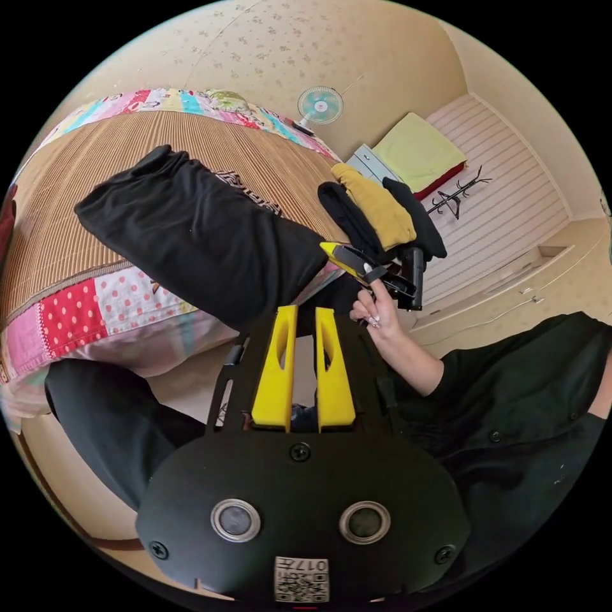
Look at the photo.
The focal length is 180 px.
Question: what's the gap in depth from the point at column 153, row 323 to the point at column 349, row 282
Answer: 26.5 cm.

Question: the depth at the point at column 172, row 317?
Answer: 25.1 cm.

Question: the depth at the point at column 403, row 206?
Answer: 62.0 cm.

Question: For this image, determine the depth of the point at column 445, row 195.
Answer: 158.0 cm.

Question: depth check: the point at column 441, row 254 beyond the point at column 445, row 277? True or false?
Answer: False.

Question: How far apart, point to point, are the point at column 403, row 206 and the point at column 349, row 282?
Answer: 47.9 cm.

Question: Between the point at column 441, row 254 and the point at column 153, row 323, how far is it?
Answer: 93.7 cm.

